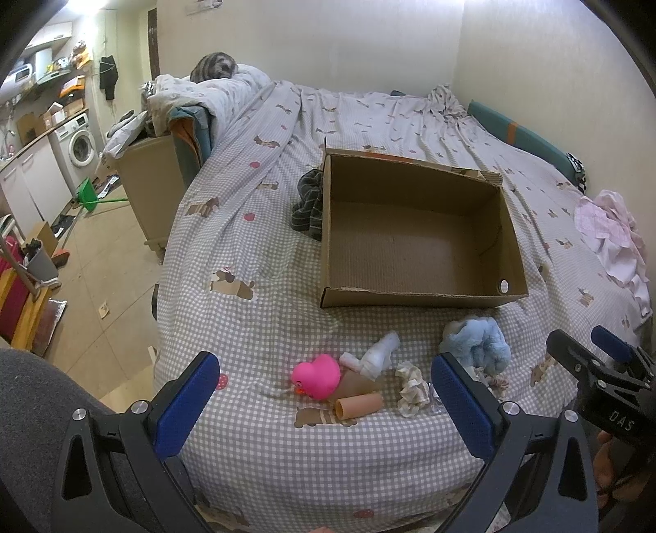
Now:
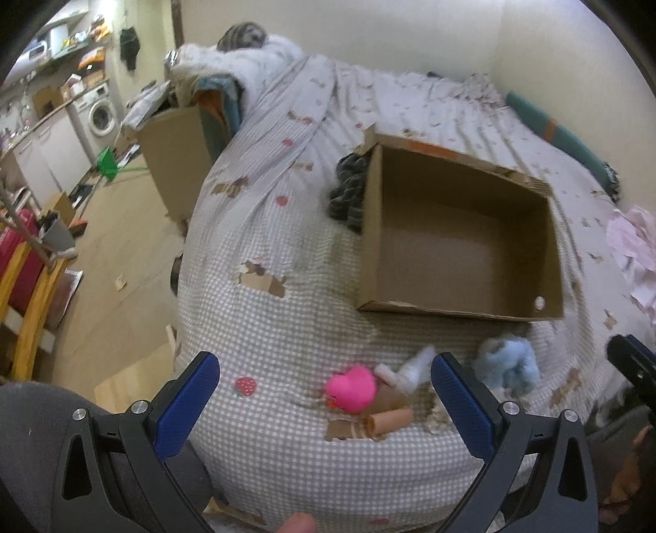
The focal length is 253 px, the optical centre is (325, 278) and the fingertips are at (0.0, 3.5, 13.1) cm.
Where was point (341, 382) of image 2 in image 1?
[307, 370]
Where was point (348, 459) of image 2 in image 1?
[320, 445]
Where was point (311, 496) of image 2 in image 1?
[287, 486]
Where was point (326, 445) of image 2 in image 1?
[296, 432]
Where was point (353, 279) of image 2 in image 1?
[315, 281]
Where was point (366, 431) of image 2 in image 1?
[335, 417]
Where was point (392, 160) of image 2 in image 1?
[340, 166]
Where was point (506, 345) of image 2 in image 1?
[469, 324]
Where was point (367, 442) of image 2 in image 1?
[338, 427]
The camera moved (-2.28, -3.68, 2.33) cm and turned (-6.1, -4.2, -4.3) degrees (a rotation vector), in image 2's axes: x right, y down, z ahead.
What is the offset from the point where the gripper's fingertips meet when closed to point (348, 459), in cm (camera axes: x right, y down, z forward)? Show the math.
Match in image 1: (320, 445)
Lens distortion: too large to triangulate
Estimated depth ≈ 19.4 cm
Right of the camera ≈ 2.2 cm
Down from the camera ≈ 17.1 cm
From the fingertips = (right, down, depth) − fingertips = (2.2, 17.1, 19.4) − (0.0, 3.5, 13.1) = (2.2, 13.6, 6.3) cm
Is that point where the fingertips would close? no
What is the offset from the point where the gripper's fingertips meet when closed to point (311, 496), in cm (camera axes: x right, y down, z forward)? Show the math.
Match in image 1: (287, 486)
Lens distortion: too large to triangulate
Estimated depth ≈ 17.6 cm
Right of the camera ≈ -1.3 cm
Down from the camera ≈ 20.9 cm
From the fingertips = (right, down, depth) − fingertips = (-1.3, 20.9, 17.6) − (0.0, 3.5, 13.1) = (-1.3, 17.4, 4.5) cm
Is that point where the fingertips would close? no
